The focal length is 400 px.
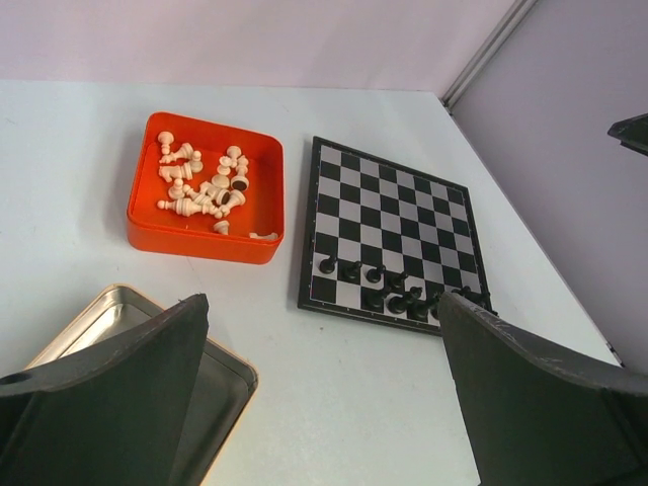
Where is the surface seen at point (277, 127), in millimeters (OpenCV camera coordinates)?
(-84, -203, 673)

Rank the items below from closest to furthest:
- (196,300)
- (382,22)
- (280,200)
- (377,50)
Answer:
(196,300) < (280,200) < (382,22) < (377,50)

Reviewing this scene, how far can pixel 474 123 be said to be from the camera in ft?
3.09

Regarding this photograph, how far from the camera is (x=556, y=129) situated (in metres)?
0.79

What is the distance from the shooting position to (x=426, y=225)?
0.66 meters

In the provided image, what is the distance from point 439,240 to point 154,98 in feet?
1.65

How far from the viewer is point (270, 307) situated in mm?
503

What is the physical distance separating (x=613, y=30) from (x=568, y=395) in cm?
86.5

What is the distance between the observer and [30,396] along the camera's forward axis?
0.06 metres

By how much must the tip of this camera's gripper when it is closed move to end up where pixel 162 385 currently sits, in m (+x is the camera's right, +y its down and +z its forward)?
(-0.044, 0.021, -0.040)

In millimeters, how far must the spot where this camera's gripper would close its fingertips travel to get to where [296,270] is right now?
396

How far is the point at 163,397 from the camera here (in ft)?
0.36

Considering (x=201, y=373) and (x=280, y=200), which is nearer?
(x=201, y=373)

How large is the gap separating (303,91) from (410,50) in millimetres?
237

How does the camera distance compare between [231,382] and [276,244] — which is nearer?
[231,382]

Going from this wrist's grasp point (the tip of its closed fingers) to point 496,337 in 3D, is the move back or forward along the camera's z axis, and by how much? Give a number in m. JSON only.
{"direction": "back", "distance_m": 0.052}

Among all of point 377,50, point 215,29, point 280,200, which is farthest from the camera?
point 377,50

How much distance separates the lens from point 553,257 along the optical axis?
0.84 m

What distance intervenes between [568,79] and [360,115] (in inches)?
15.94

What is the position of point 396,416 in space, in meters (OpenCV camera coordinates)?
(0.086, 0.213, 0.491)

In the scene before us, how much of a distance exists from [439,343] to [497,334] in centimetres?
50.2

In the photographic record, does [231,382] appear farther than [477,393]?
Yes

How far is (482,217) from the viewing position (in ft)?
2.50

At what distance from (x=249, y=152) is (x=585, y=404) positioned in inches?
22.93

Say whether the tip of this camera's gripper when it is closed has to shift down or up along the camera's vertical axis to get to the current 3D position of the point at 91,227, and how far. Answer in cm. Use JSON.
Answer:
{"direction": "up", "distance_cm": 4.0}

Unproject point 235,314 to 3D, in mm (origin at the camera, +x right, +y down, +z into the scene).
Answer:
(-112, 83, 480)

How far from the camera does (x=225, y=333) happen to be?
1.522 feet
